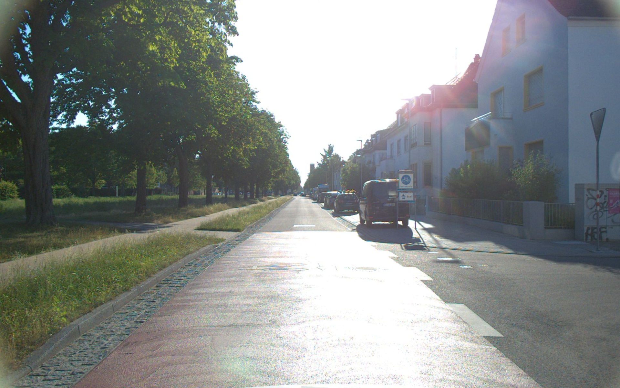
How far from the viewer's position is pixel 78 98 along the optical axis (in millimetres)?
24375

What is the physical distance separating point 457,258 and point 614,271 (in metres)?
3.09

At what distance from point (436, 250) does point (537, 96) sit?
39.1 feet

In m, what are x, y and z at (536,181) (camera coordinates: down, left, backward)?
(-0.28, -7.02, -16.55)

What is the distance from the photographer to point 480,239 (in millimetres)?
16055

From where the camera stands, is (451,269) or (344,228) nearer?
(451,269)

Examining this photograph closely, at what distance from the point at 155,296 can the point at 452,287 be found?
454cm

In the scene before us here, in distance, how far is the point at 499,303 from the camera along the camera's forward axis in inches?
287

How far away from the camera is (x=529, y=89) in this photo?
2332 centimetres

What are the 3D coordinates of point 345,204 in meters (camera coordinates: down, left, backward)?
(0.95, -2.25, -38.71)

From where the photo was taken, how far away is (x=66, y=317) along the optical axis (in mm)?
5729

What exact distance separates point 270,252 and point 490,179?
12151 millimetres

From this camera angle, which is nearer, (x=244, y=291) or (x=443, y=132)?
(x=244, y=291)

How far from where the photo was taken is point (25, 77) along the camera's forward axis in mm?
17353

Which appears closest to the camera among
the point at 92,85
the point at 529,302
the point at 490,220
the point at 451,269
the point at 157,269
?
the point at 529,302

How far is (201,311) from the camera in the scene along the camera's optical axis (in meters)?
6.47

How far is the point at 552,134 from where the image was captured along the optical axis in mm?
20864

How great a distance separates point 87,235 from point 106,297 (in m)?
9.73

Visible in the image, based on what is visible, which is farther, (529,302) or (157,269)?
(157,269)

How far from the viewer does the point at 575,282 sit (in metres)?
8.87

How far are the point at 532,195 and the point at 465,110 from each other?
23.1m

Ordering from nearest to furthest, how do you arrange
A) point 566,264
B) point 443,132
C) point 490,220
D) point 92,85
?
point 566,264 < point 490,220 < point 92,85 < point 443,132

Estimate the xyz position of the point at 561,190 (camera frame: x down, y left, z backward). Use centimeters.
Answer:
(0, -952, -2018)
